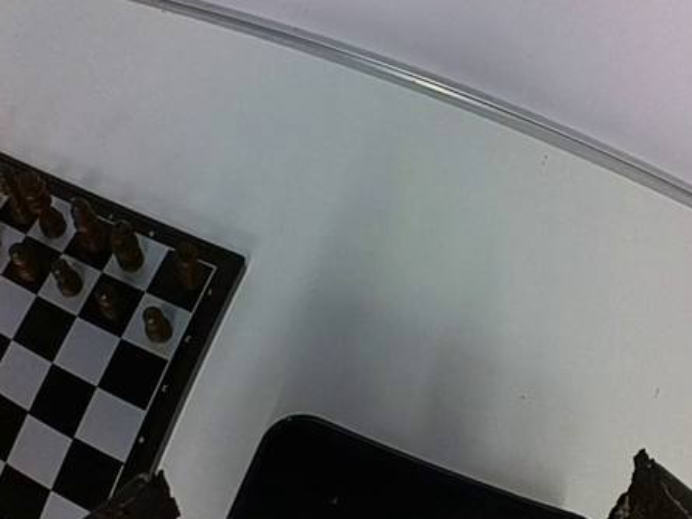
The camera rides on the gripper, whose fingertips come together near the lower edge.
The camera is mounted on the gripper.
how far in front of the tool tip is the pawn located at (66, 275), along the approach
167 millimeters
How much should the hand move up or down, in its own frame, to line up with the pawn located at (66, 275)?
48 millimeters down
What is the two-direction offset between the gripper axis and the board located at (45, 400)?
194 millimeters left, 101 millimeters down
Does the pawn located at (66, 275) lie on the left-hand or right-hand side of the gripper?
Left
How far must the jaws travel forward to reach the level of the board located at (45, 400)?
119 millimeters
